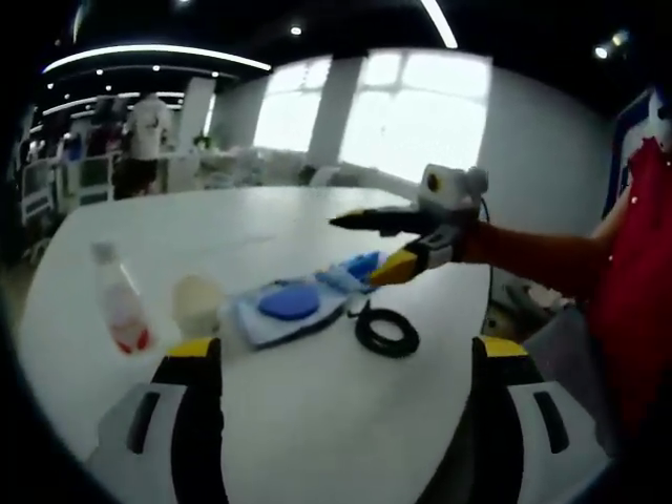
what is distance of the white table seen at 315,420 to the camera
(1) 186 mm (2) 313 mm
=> 1
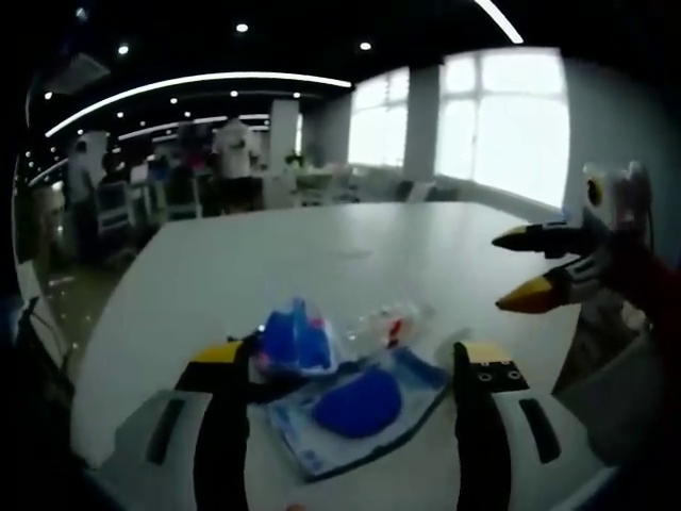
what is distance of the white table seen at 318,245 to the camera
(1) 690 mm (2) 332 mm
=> 1
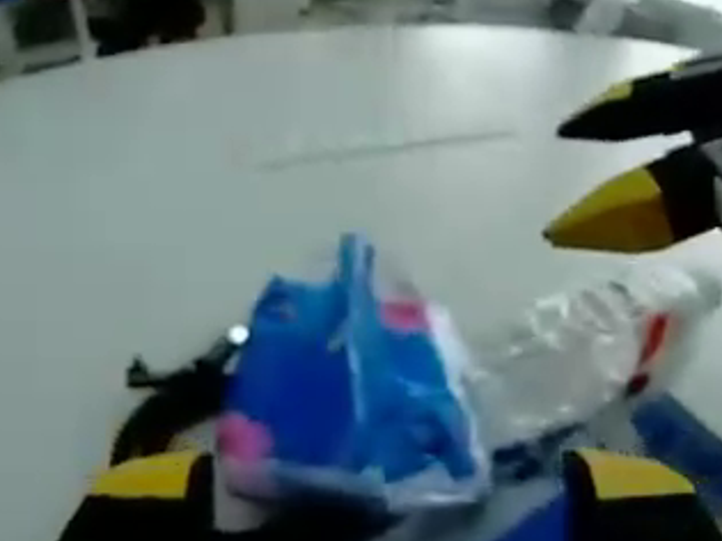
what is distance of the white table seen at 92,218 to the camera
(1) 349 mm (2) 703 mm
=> 1
